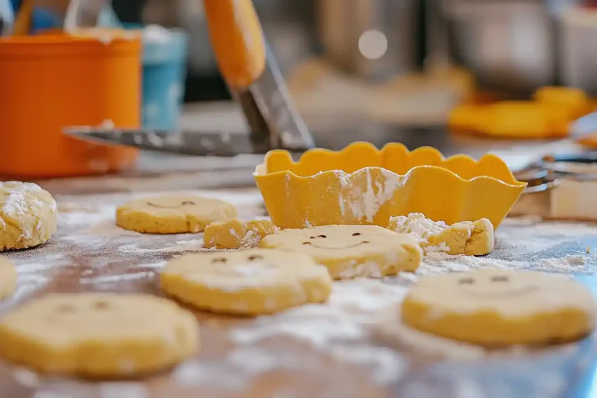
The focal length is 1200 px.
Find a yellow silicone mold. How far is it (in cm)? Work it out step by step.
Location: (382, 185)
Opposite edges: (258, 185), (526, 185)
Span in pixels = 526 − 258 = 268 px
Real span ≈ 11.9 cm
Depth = focal length × real span ÷ span in pixels = 1200 × 11.9 ÷ 268 = 53.3 cm
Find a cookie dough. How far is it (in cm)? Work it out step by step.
Location: (246, 281)
Opposite edges: (160, 279), (331, 282)
Span in pixels = √((331 − 160)² + (282 − 279)²) = 171 px
Real span ≈ 6.5 cm
Depth = focal length × real span ÷ span in pixels = 1200 × 6.5 ÷ 171 = 45.6 cm
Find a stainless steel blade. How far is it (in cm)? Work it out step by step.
Location: (169, 140)
Opposite edges: (66, 133), (252, 147)
Span in pixels = √((252 − 66)² + (147 − 133)²) = 187 px
Real span ≈ 10.6 cm
Depth = focal length × real span ÷ span in pixels = 1200 × 10.6 ÷ 187 = 68.0 cm
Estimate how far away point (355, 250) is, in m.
0.486
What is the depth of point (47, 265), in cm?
50.8
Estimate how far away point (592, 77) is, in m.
0.974
